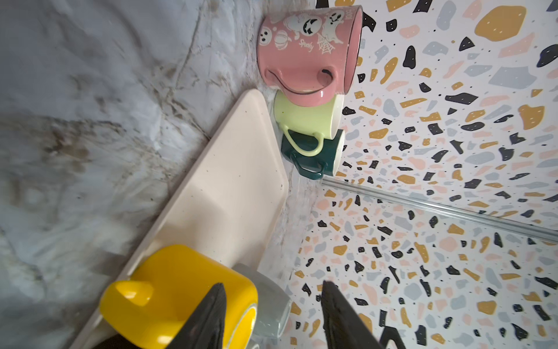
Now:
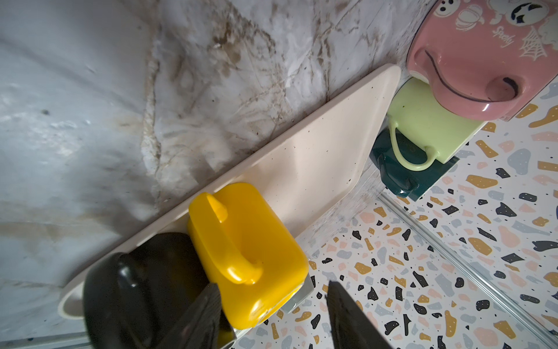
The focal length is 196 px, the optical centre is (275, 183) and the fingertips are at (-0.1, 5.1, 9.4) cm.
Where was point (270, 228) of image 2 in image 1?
[209, 276]
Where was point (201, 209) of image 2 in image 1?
[113, 305]
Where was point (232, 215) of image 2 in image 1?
[159, 287]
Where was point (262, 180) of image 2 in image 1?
[185, 234]
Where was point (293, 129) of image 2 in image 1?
[187, 177]
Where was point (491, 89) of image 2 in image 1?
[320, 79]
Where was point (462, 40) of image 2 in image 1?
[286, 55]
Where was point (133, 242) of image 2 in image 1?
out of view
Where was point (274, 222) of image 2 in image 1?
[212, 268]
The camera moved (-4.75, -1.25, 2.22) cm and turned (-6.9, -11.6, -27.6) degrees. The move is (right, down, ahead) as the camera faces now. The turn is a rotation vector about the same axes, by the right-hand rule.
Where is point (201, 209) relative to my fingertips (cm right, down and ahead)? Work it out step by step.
Same point in image 1: (113, 305)
Lens distortion: small
Without the rotation = (113, 305) rotated by (6.9, 11.6, 27.6) degrees = (150, 198)
Disparity in x = 150 - 201 = -51 px
Pixels from centre = 150 - 275 = -125 px
Depth = (focal length × move right - pixels from centre × move ahead) / disparity = (196 × (-4.75) - (-125) × 2.22) / (-51) = (-931 - (-277.5)) / (-51) = -653.5 / (-51) = 12.8 cm
Right of the camera = (x - centre x) × depth / focal length = (201 - 275) × 12.8 / 196 = -4.8 cm
Down from the camera = (y - centre y) × depth / focal length = (209 - 183) × 12.8 / 196 = 1.7 cm
Offset = (right, down, depth) - fingertips = (-4.8, 1.7, 12.8) - (-0.1, 5.1, 9.4) = (-4.7, -3.4, 3.4) cm
Between the fingers? no
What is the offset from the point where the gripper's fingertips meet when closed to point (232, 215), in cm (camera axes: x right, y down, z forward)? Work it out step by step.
Same point in image 1: (159, 287)
Lens distortion: small
Without the rotation = (159, 287) rotated by (6.9, 11.6, 27.6) degrees = (185, 203)
Disparity in x = 185 - 232 = -47 px
Pixels from centre = 185 - 275 = -90 px
Depth = (focal length × move right - pixels from centre × move ahead) / disparity = (196 × (-4.75) - (-90) × 2.22) / (-47) = (-931 - (-199.8)) / (-47) = -731.2 / (-47) = 15.6 cm
Right of the camera ≈ -3.5 cm
Down from the camera ≈ 2.4 cm
Offset = (right, down, depth) - fingertips = (-3.5, 2.4, 15.6) - (-0.1, 5.1, 9.4) = (-3.4, -2.7, 6.2) cm
Between the fingers? no
